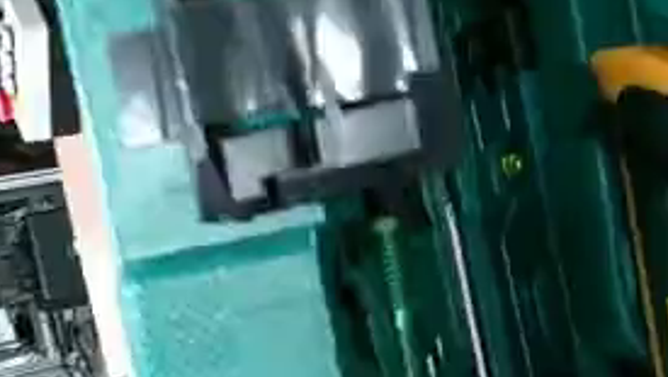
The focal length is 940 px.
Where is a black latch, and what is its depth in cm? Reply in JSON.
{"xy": [292, 69], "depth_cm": 12.3}
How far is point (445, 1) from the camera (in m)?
0.363
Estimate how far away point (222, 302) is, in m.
0.134
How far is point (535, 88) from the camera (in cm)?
34.1
